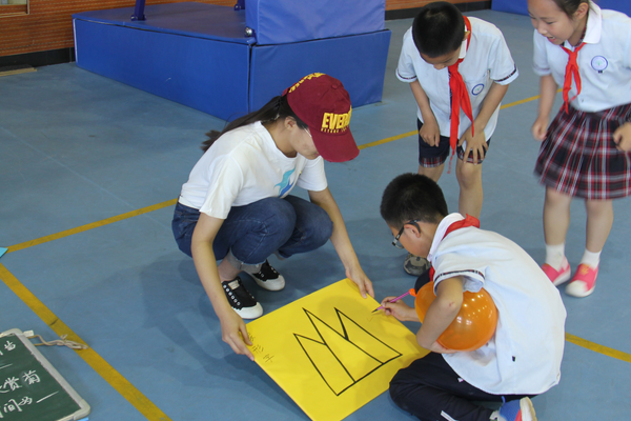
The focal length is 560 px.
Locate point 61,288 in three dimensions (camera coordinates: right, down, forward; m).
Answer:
(-0.83, 0.26, 1.78)

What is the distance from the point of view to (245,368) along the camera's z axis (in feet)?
4.99

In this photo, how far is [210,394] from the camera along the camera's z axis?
1418 mm

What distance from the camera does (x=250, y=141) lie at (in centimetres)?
146

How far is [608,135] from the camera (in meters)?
1.76

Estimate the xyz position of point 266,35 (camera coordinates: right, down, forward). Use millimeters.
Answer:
(-277, -990, 3095)

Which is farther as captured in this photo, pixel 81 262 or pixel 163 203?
pixel 163 203

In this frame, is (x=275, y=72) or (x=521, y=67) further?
(x=521, y=67)

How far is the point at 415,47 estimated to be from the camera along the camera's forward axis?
1.91 m

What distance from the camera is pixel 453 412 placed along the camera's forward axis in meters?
1.32

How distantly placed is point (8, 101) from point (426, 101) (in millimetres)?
2938

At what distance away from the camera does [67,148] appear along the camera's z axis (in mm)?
2877

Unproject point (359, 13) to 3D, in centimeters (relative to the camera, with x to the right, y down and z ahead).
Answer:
(28, -126, 353)

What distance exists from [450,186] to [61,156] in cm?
196

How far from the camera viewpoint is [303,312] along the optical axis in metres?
1.67

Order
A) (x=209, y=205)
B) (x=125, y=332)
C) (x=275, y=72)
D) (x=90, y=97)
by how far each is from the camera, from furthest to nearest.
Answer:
(x=90, y=97) > (x=275, y=72) > (x=125, y=332) > (x=209, y=205)

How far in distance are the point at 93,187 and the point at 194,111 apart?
1.30 metres

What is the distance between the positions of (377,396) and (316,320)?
0.97ft

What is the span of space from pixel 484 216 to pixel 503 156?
83cm

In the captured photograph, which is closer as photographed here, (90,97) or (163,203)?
(163,203)

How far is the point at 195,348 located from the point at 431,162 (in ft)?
3.63

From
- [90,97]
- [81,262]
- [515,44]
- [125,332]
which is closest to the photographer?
[125,332]

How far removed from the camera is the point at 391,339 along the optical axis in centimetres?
160
